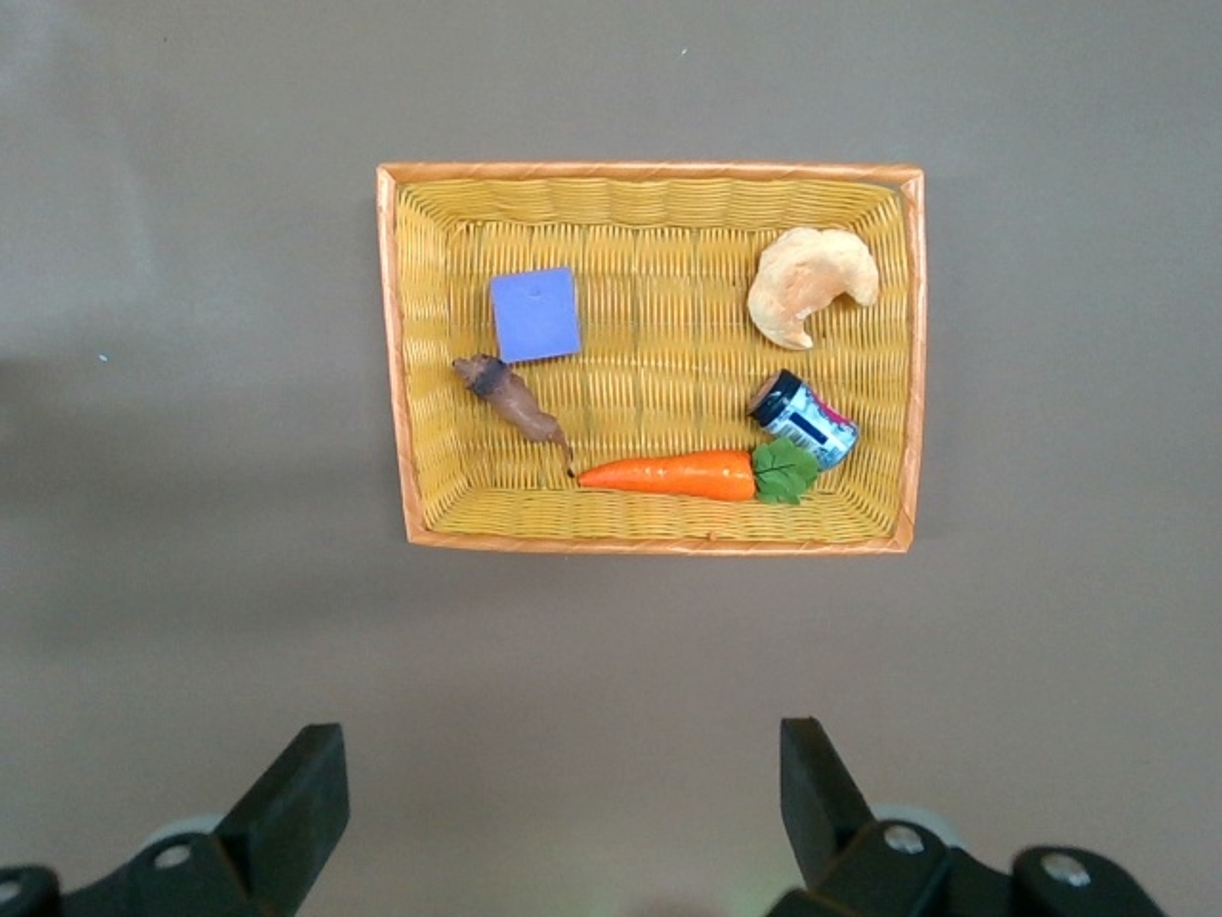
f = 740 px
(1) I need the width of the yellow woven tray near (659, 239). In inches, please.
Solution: 15.6 inches
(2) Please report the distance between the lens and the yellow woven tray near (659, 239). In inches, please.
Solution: 23.1 inches
